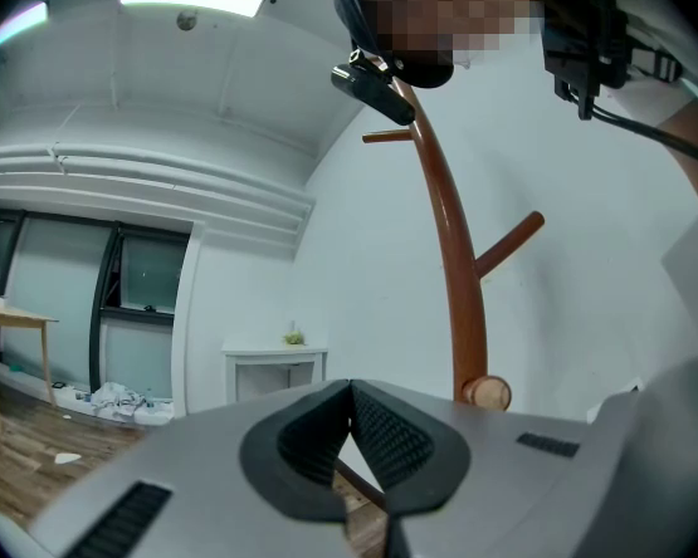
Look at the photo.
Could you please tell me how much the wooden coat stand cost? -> I'm sorry, but I can't tell its price from the photo.
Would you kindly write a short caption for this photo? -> A gripper's view of a wooden coat stand against a white wall, with windows off to the left.
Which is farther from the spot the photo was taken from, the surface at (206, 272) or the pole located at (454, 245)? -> the surface at (206, 272)
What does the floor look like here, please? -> The floor is brown and looks like wooden planks.
